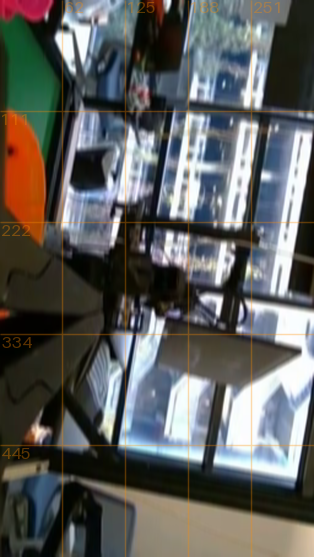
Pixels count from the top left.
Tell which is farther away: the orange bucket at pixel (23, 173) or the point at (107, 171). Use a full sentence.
Of the orange bucket at pixel (23, 173) and the point at (107, 171), the one sitting further away is the point at (107, 171).

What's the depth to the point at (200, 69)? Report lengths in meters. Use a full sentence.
Judging by eye, the point at (200, 69) is 3.3 meters from the camera.

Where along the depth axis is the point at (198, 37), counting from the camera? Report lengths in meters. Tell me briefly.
The depth of the point at (198, 37) is 3.3 meters.

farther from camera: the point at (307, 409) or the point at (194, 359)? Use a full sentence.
Of the two, the point at (307, 409) and the point at (194, 359), the farther is the point at (307, 409).

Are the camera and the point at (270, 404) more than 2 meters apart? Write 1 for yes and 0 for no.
1

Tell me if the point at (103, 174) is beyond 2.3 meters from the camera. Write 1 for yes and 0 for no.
1

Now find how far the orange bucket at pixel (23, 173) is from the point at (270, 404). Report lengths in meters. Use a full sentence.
The actual distance between the point at (270, 404) and the orange bucket at pixel (23, 173) is close to 3.3 meters.

